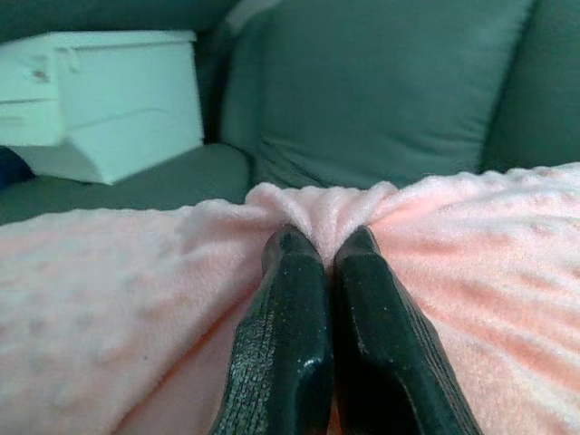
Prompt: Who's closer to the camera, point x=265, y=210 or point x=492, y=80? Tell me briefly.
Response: Should be point x=265, y=210.

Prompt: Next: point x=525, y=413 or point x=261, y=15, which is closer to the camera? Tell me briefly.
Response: Point x=525, y=413 is nearer.

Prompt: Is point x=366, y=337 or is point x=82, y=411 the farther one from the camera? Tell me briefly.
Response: Point x=82, y=411 lies farther out.

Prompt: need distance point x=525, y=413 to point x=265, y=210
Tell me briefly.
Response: Estimated: 0.074 m.

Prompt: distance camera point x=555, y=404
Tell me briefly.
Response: 0.078 m.

